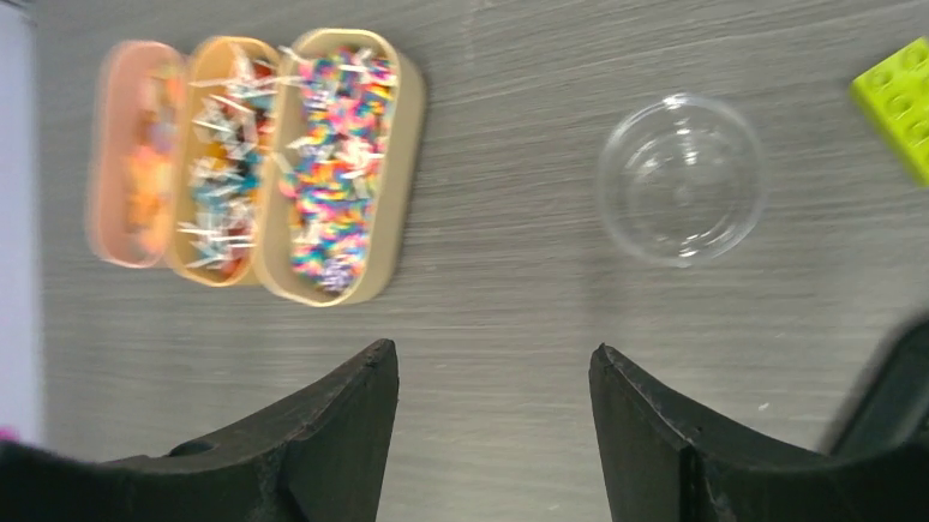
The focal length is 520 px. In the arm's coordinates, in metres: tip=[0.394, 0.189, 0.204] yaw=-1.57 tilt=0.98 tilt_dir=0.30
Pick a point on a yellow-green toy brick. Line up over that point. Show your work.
Yellow-green toy brick: at (913, 96)
Spot straight below the gripper: (617, 336)
Error right in the image ≈ 0.148 m
Error up in the image ≈ 0.117 m
Image right, in the arm's axes = (cos(yaw), sin(yaw)) = (cos(-1.57), sin(-1.57)) = (0.001, -1.000)
Image up, in the arm's axes = (-sin(yaw), cos(yaw)) = (1.000, 0.001)
Move = error right · image right + error up · image up = 0.148 · (0.001, -1.000) + 0.117 · (1.000, 0.001) = (0.117, -0.148) m
Goal = tip + move = (0.394, 0.189) + (0.117, -0.148) = (0.511, 0.041) m
Length of the move = √(0.117² + (-0.148)²) = 0.189 m
Lined up before moving (within 0.02 m)? 0.189 ≥ 0.02, so no
